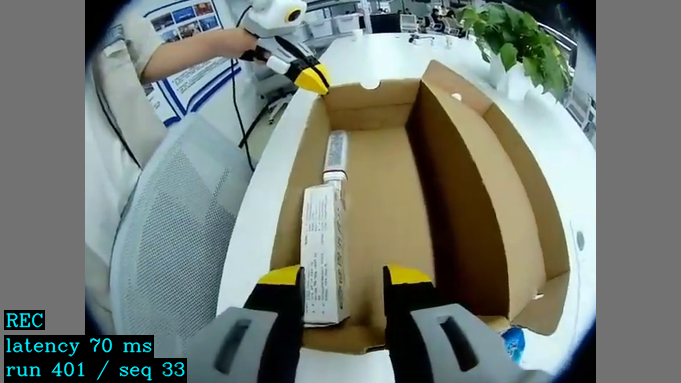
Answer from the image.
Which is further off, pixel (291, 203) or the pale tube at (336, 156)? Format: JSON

{"value": "pale tube at (336, 156)"}

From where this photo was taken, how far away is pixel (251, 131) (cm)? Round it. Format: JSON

{"value_cm": 185}

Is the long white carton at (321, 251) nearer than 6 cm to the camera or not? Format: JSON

{"value": false}

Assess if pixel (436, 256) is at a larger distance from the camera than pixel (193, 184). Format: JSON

{"value": false}

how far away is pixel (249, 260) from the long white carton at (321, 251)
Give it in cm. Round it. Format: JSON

{"value_cm": 14}

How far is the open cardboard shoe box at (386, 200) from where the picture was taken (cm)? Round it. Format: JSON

{"value_cm": 21}

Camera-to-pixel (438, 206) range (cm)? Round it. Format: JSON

{"value_cm": 19}

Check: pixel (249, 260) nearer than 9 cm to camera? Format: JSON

{"value": false}

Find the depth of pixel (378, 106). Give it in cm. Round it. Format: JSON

{"value_cm": 25}

